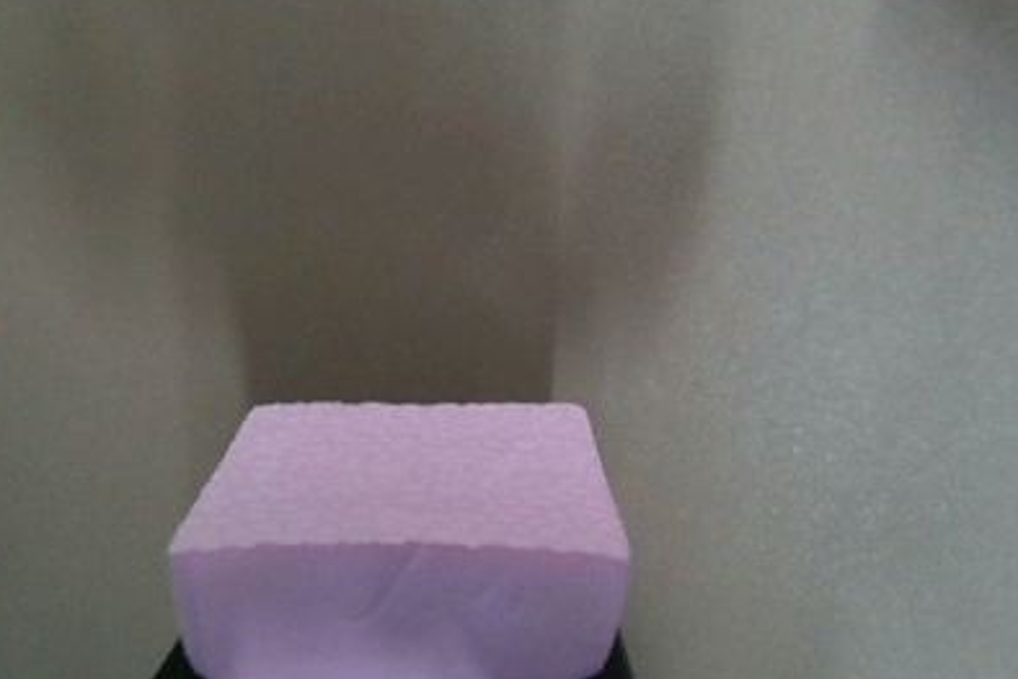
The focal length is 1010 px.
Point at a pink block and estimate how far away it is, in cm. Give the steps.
Position in the image: (401, 574)
Endpoints: (192, 660), (603, 660)
Apparent span = 603 − 192 = 411 px
Physical span ≈ 5.4 cm
Depth = focal length × physical span / apparent span = 1010 × 5.4 / 411 = 13.3 cm
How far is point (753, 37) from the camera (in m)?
0.19
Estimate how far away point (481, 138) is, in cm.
19.9
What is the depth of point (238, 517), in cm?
13.2
